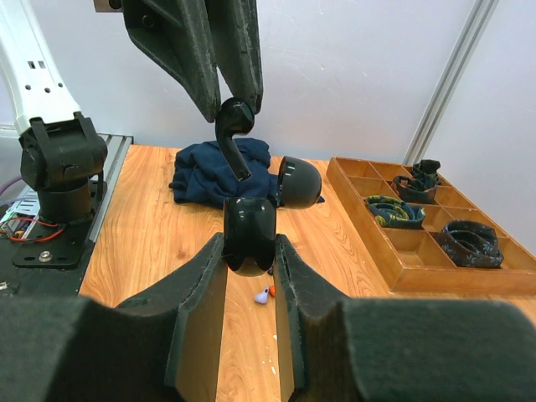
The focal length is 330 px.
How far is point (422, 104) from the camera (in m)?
0.825
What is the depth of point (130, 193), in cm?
55.7
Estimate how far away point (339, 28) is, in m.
0.687
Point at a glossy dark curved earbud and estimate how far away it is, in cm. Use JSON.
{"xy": [233, 126], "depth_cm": 12.7}
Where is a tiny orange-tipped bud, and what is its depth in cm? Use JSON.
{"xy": [264, 294], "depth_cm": 41.0}
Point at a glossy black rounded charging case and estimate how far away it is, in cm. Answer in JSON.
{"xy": [248, 220], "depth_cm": 11.8}
